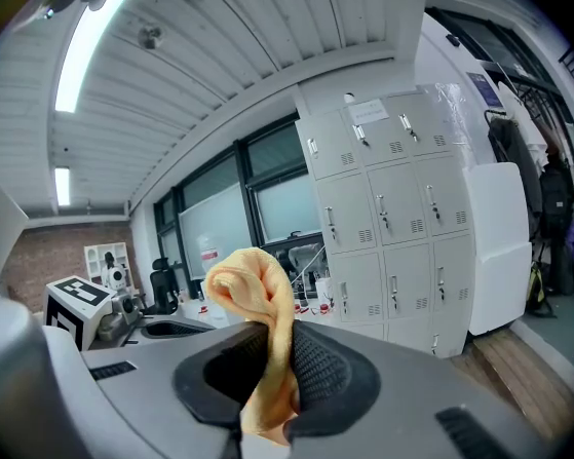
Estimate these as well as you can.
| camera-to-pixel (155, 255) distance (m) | 3.0 |
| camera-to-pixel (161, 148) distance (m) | 2.0 |
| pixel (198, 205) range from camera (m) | 2.6 |
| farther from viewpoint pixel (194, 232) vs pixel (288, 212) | pixel (194, 232) |
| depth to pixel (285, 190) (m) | 2.0 |
